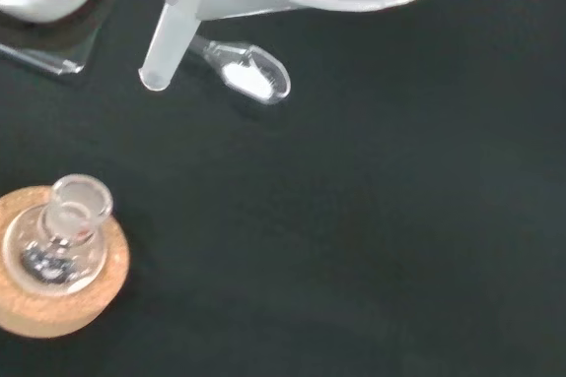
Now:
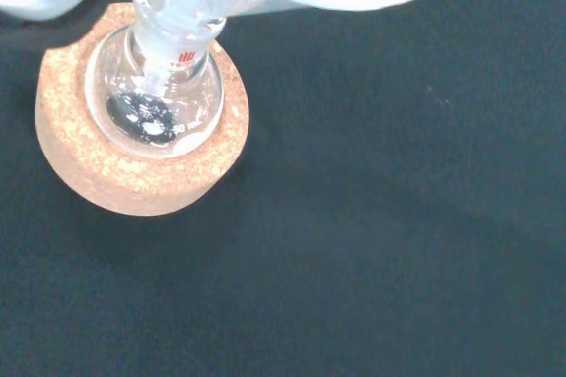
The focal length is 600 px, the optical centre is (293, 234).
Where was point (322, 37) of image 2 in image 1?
[194, 195]
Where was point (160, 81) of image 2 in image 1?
[59, 245]
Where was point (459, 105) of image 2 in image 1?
[304, 239]
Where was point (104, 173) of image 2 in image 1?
[14, 310]
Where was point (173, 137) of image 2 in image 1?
[68, 281]
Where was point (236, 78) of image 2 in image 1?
[118, 234]
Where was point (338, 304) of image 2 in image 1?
out of view
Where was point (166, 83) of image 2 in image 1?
[64, 246]
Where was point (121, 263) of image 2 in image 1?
[27, 375]
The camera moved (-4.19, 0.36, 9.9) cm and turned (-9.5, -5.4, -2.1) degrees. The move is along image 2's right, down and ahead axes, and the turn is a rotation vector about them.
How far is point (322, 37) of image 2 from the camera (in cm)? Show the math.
Match in image 1: (194, 195)
Lens distortion: small
Without the rotation = (194, 195) rotated by (9.5, 5.4, 2.1) degrees = (253, 91)
Disparity in x = 253 - 322 = -69 px
Pixels from centre = 253 - 293 = -40 px
Depth = (focal length * move right - pixels from centre * move ahead) / disparity = (600 * (-4.19) - (-40) * 9.9) / (-69) = (-2514 - (-396)) / (-69) = -2118 / (-69) = 30.7 cm
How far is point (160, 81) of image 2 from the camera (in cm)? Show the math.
Match in image 1: (59, 245)
Lens distortion: small
Without the rotation = (59, 245) rotated by (9.5, 5.4, 2.1) degrees = (121, 139)
Disparity in y = 139 - 81 = 58 px
Pixels from centre = 139 - 234 = -95 px
Depth = (focal length * move down - pixels from centre * move ahead) / disparity = (600 * 0.36 - (-95) * 9.9) / 58 = (216 - (-940.5)) / 58 = 1156.5 / 58 = 19.9 cm
